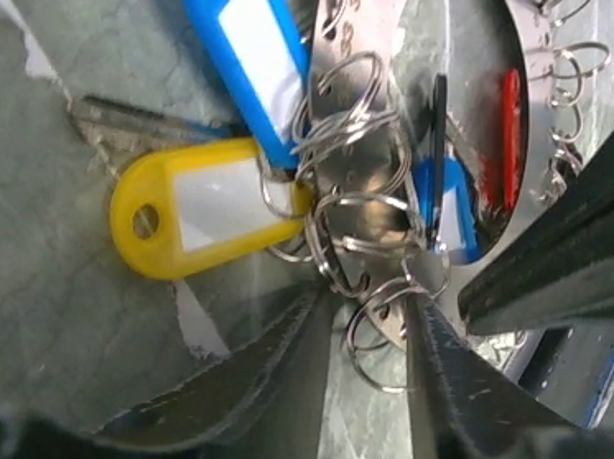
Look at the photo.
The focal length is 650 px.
The distance from the camera to the blue-tagged key at pixel [241, 18] is 4.4 inches.
The yellow-tagged key at pixel [190, 211] measures 0.9 inches across.
From the lens, the yellow-tagged key at pixel [190, 211] is about 4.5 inches away.
